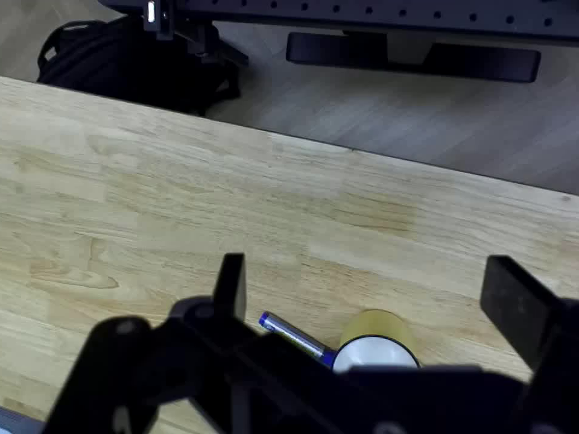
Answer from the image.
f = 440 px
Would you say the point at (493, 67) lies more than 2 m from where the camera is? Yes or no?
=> no
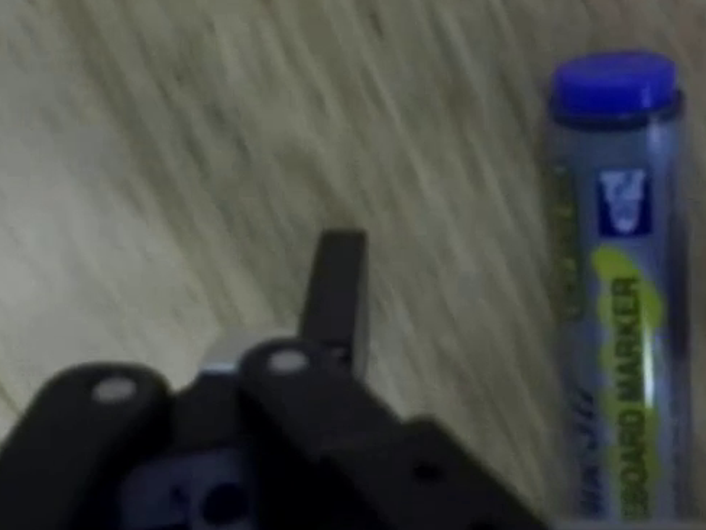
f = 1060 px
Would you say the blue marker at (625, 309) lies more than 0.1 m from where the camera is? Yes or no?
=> yes
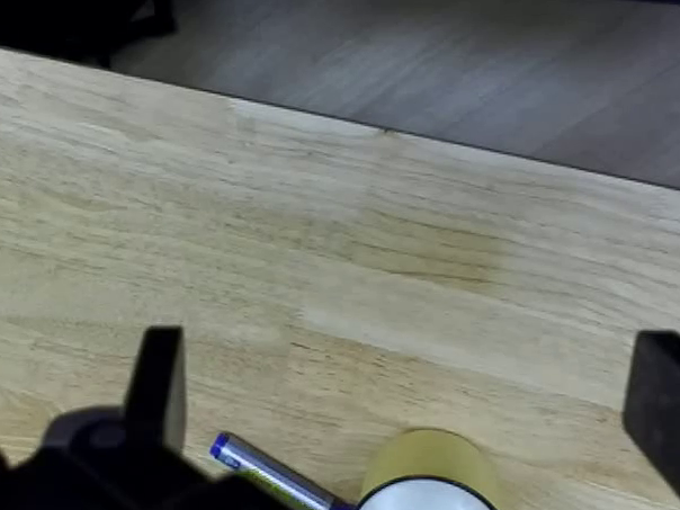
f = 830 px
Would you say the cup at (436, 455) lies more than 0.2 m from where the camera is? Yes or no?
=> yes
